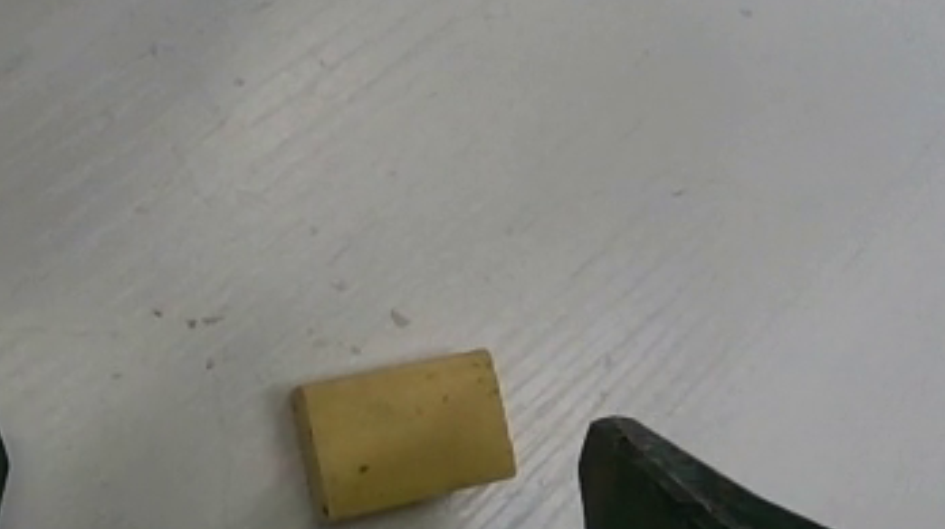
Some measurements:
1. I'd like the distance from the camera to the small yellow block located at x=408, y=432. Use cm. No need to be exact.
17 centimeters.
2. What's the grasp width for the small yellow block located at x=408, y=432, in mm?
22 millimeters.
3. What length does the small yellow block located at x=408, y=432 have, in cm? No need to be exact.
3 centimeters.
